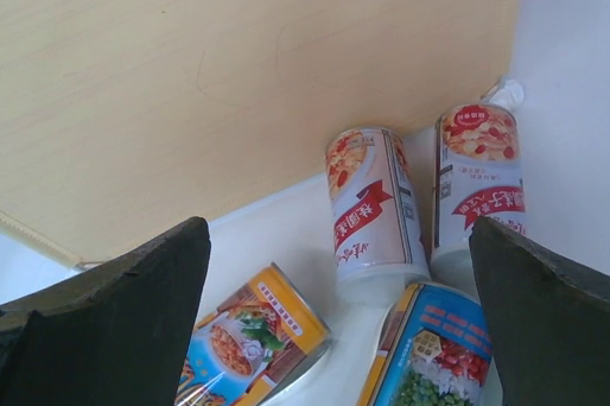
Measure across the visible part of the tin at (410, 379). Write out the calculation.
True size: about 6.2 cm
Endpoints: (372, 365), (477, 404)
Size in pixels = sqrt((477 - 372)^2 + (404 - 365)^2) = 112 px
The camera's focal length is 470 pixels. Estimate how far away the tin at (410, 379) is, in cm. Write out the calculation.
Depth = focal length * true size / size in pixels = 470 * 6.2 / 112 = 26.0 cm
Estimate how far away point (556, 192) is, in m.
0.370
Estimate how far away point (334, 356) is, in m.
0.331
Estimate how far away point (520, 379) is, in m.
0.107
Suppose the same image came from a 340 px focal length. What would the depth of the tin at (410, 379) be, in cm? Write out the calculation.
Depth = focal length * true size / size in pixels = 340 * 6.2 / 112 = 18.8 cm
